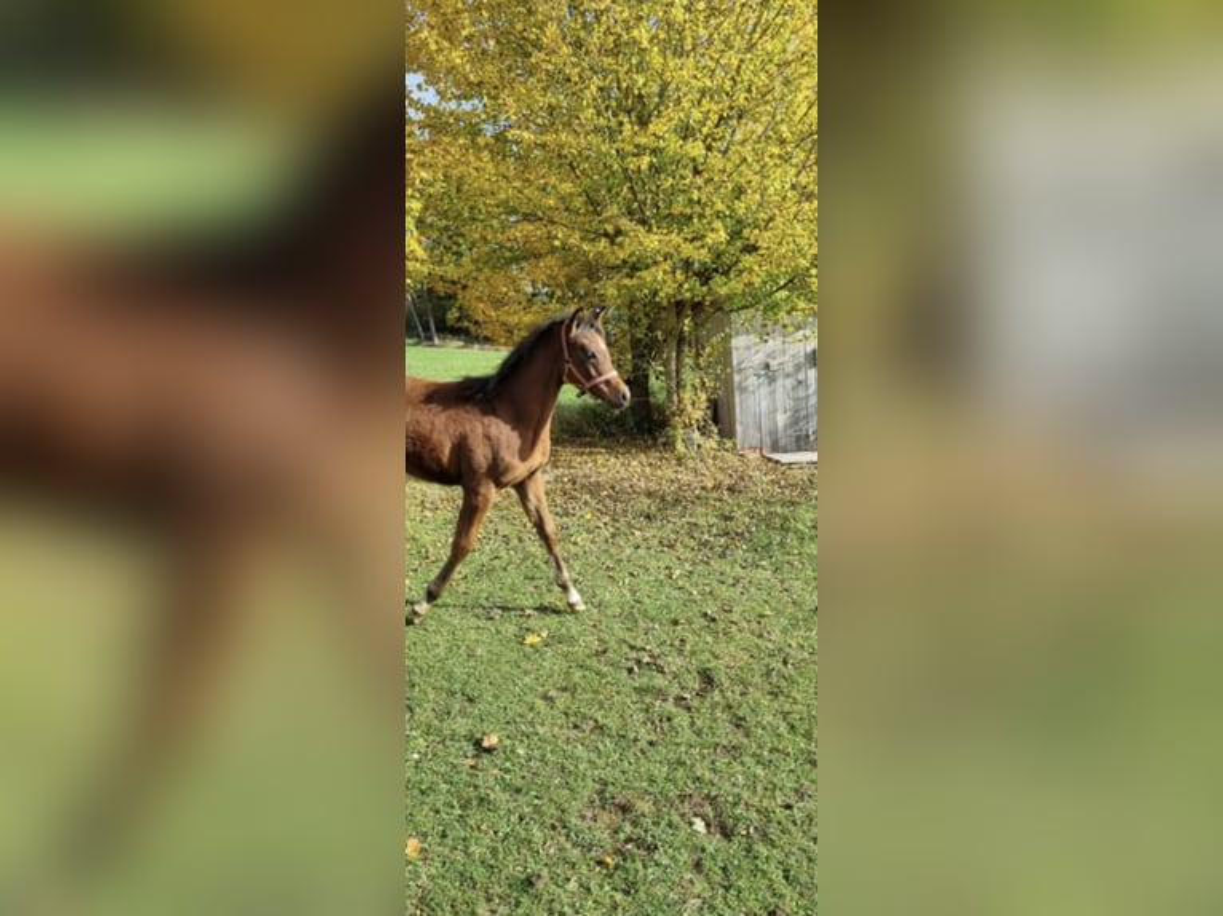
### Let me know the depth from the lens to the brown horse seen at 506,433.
416 centimetres

